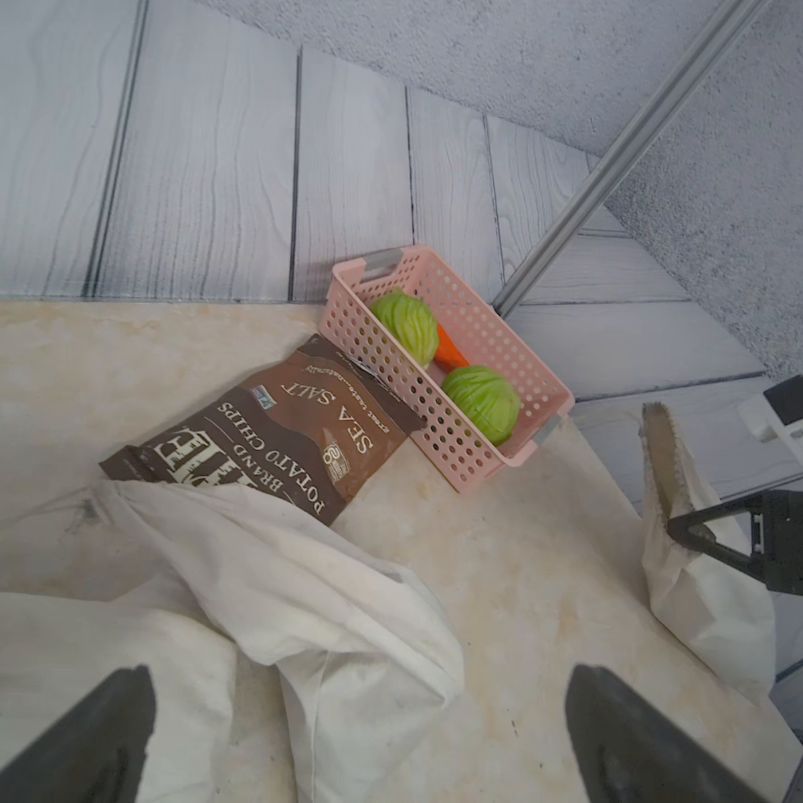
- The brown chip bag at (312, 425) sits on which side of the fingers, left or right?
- left
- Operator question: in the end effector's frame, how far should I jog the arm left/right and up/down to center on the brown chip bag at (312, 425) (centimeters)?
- left by 3.2 cm; down by 10.1 cm
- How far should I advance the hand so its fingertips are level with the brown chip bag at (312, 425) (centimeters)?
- 31.0 cm
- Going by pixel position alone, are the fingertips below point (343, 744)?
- no
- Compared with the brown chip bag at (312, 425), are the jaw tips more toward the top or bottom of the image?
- bottom
